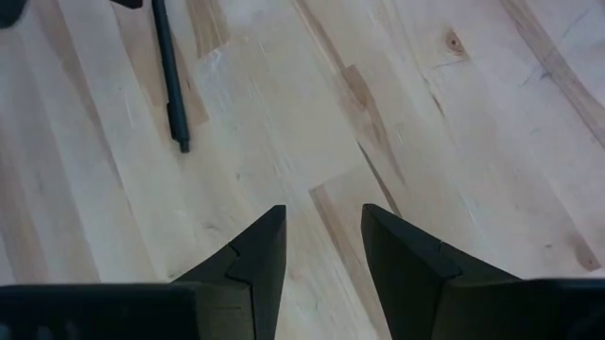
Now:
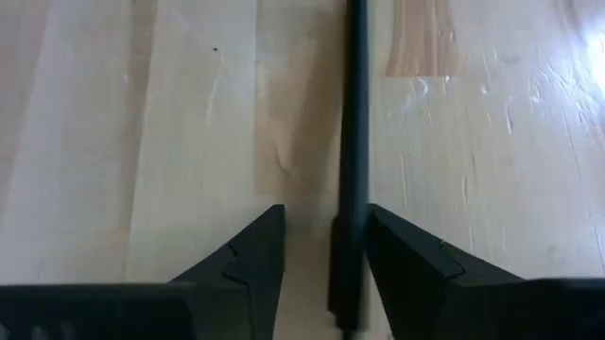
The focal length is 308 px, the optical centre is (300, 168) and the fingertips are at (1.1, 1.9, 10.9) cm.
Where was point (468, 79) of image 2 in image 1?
[237, 38]
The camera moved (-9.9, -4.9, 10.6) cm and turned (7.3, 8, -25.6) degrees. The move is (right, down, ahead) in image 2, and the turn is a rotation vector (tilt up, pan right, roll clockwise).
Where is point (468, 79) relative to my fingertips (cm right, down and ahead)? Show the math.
Match in image 1: (237, 38)
Lens distortion: small
Without the rotation = (237, 38) rotated by (-7.3, -8, 25.6) degrees = (250, 55)
Shift in x = 250 - 468 = -218 px
Pixels from centre = 250 - 300 = -50 px
Depth = (focal length * move right - pixels from centre * move ahead) / shift = (308 * (-9.9) - (-50) * 10.6) / (-218) = (-3049.2 - (-530)) / (-218) = -2519.2 / (-218) = 11.6 cm
Right of the camera = (x - centre x) * depth / focal length = (468 - 300) * 11.6 / 308 = 6.3 cm
Down from the camera = (y - centre y) * depth / focal length = (79 - 168) * 11.6 / 308 = -3.4 cm
Offset = (right, down, depth) - fingertips = (6.3, -3.4, 11.6) - (1.1, 1.9, 10.9) = (5.2, -5.3, 0.7) cm
Would the fingertips close on that exact spot? no
